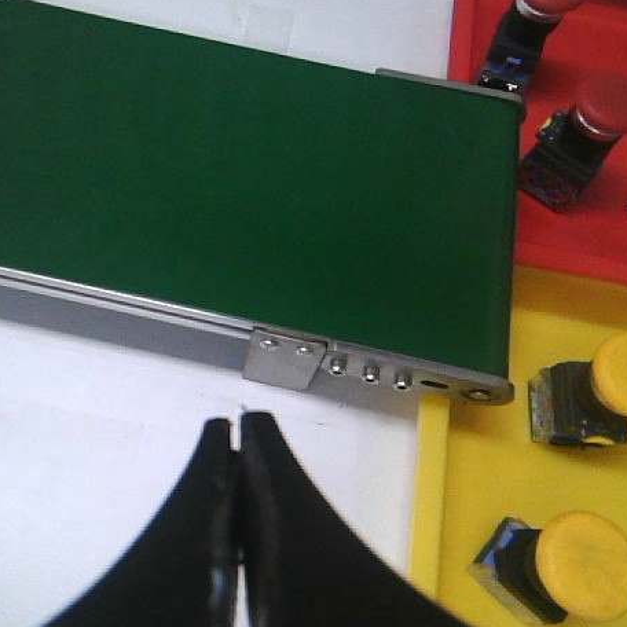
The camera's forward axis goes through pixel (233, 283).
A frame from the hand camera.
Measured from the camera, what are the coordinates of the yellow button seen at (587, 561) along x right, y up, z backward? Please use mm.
[130, -101, -250]
